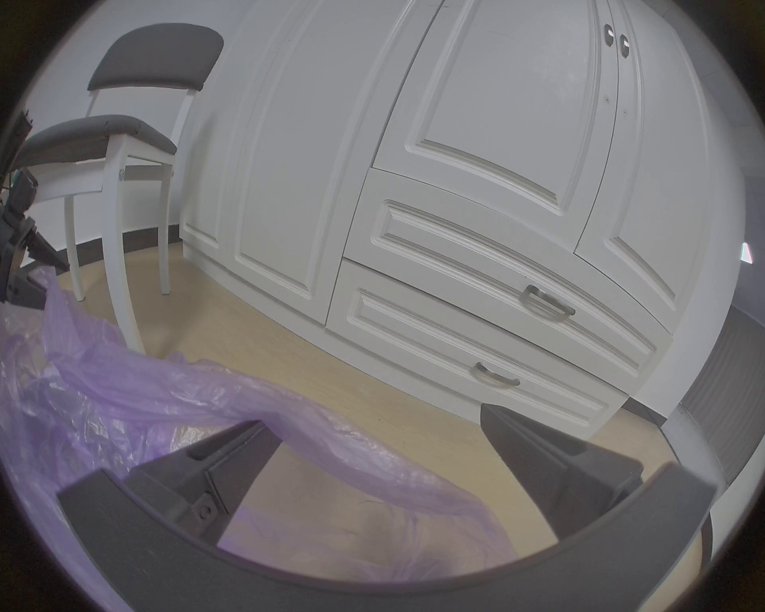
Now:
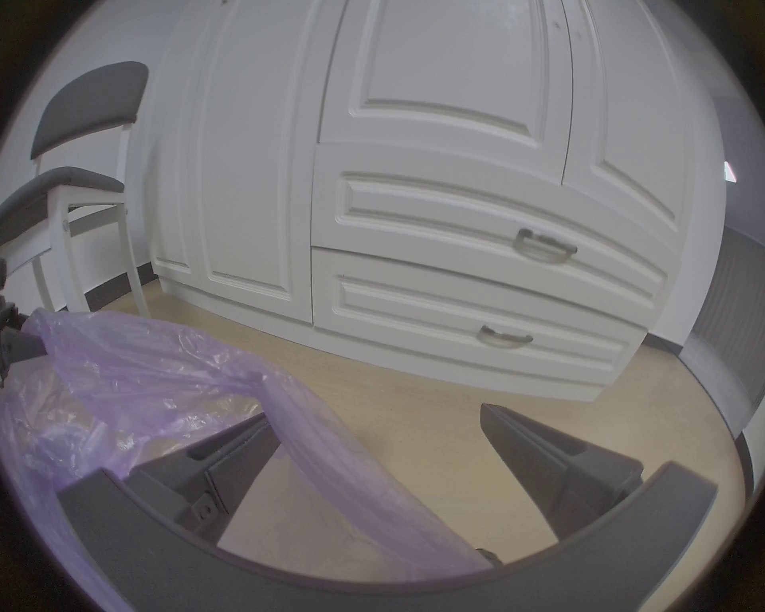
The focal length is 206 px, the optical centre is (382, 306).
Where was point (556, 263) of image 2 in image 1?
[554, 321]
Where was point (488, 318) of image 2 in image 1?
[484, 357]
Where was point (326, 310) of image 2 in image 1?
[340, 316]
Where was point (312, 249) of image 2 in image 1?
[343, 259]
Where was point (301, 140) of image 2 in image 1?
[356, 160]
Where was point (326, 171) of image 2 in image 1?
[373, 195]
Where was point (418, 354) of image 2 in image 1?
[414, 374]
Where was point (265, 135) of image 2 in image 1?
[324, 145]
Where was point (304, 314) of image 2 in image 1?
[319, 314]
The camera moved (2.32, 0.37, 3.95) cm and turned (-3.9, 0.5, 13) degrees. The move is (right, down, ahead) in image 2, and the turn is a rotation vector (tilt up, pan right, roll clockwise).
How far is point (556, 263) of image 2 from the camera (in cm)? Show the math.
Same point in image 1: (554, 321)
Lens distortion: too large to triangulate
Depth ≈ 27.3 cm
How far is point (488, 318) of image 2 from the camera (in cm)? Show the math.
Same point in image 1: (484, 357)
Lens distortion: too large to triangulate
Depth ≈ 35.2 cm
